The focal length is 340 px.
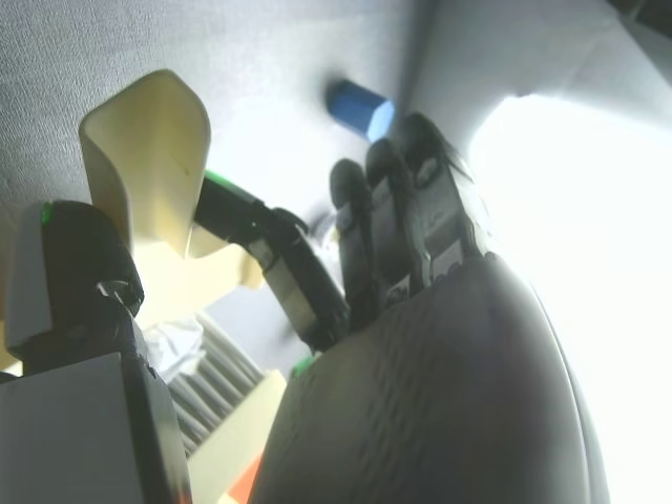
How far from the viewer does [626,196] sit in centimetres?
27.0

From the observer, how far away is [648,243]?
283 millimetres

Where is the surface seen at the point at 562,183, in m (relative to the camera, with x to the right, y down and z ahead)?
(0.174, -0.073, 0.297)

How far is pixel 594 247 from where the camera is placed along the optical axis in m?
0.314

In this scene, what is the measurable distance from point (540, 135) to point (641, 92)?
2.75 inches

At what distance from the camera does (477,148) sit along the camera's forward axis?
0.326 m

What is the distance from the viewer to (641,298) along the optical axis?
320 millimetres

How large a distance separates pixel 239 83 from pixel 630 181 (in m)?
0.283

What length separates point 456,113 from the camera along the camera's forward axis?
1.051 feet

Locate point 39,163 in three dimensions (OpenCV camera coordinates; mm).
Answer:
(-114, -37, 120)

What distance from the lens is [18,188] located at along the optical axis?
0.390 feet

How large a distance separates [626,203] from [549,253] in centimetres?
8.5

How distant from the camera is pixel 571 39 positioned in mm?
236

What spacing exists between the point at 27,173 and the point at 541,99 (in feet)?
1.028

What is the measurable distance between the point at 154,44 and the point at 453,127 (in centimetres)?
26.5

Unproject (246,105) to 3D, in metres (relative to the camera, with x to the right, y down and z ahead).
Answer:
(-0.061, -0.088, 0.186)

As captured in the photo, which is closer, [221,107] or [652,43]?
[221,107]

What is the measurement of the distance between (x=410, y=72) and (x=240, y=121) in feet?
0.639

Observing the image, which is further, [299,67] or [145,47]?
[299,67]

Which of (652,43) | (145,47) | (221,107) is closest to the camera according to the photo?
(145,47)

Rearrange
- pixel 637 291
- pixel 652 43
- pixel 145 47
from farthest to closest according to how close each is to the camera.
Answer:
1. pixel 637 291
2. pixel 652 43
3. pixel 145 47

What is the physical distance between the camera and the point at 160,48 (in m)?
0.134

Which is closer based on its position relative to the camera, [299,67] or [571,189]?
[299,67]
